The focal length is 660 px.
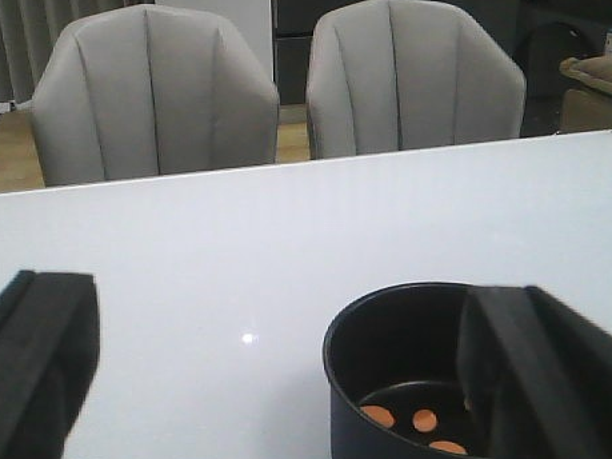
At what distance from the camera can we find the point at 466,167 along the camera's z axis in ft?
3.051

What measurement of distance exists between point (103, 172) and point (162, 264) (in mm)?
579

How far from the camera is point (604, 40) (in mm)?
1869

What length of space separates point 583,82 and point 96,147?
4.110 ft

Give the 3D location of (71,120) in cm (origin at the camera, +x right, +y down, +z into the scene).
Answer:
(-41.2, -19.0, 113.0)

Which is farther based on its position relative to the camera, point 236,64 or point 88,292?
point 236,64

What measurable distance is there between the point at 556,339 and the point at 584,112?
1.800m

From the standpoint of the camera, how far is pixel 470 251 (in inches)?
28.38

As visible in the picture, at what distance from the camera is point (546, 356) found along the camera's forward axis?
9.6 cm

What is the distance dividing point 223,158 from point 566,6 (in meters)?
1.323

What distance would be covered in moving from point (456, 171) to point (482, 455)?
20.79 inches

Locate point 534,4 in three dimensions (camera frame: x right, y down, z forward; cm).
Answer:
(74.3, -73.3, 213.1)

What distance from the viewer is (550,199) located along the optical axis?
835 mm

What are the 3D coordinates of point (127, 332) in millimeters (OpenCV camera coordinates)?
(-159, 91, 590)

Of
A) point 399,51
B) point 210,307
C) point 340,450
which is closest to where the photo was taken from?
point 340,450

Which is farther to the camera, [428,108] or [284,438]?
[428,108]

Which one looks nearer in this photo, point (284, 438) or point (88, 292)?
point (88, 292)

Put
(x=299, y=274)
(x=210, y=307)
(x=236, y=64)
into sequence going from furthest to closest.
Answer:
(x=236, y=64) > (x=299, y=274) > (x=210, y=307)

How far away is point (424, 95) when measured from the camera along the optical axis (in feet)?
4.473

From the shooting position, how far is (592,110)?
5.592 feet

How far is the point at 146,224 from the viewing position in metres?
0.780

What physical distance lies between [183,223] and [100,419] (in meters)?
0.323

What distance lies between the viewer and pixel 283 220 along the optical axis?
2.588 ft
